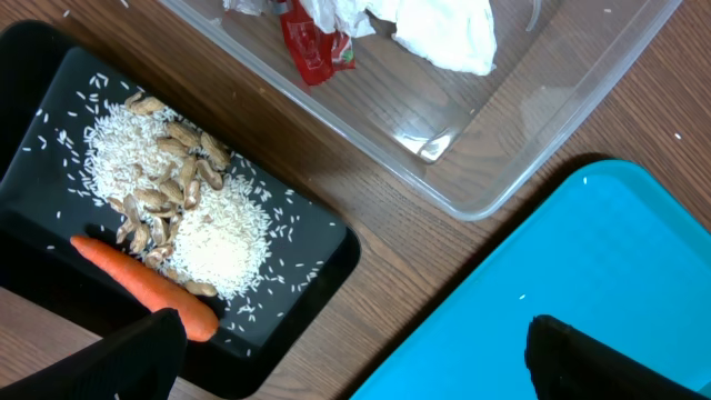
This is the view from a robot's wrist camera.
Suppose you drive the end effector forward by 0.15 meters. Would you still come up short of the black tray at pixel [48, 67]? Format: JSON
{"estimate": true}
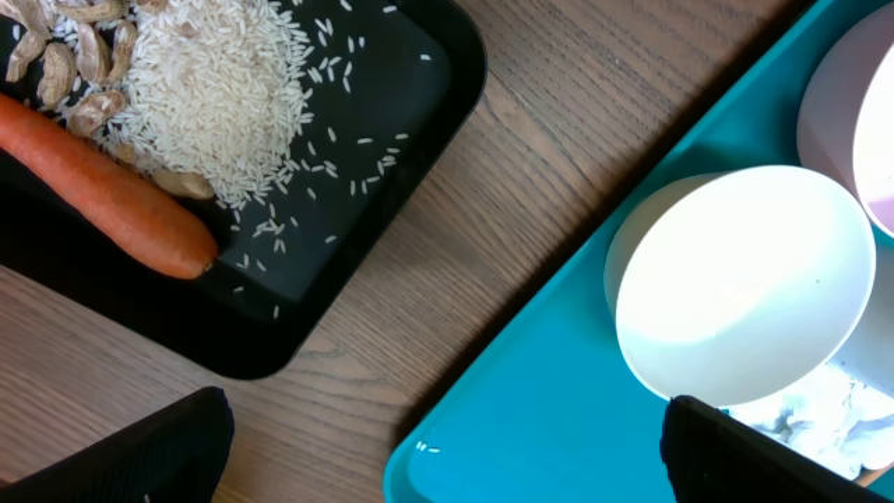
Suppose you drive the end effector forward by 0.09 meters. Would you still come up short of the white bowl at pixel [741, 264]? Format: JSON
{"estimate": true}
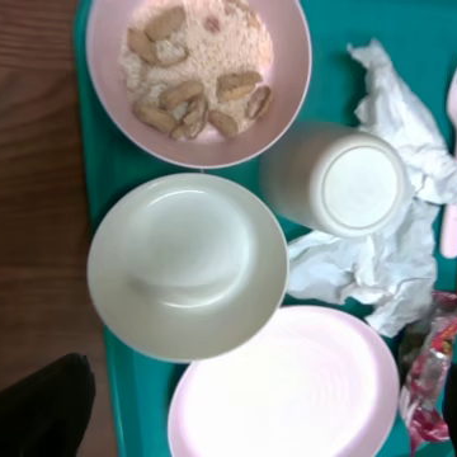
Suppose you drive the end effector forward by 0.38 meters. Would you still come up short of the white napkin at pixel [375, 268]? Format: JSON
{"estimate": false}
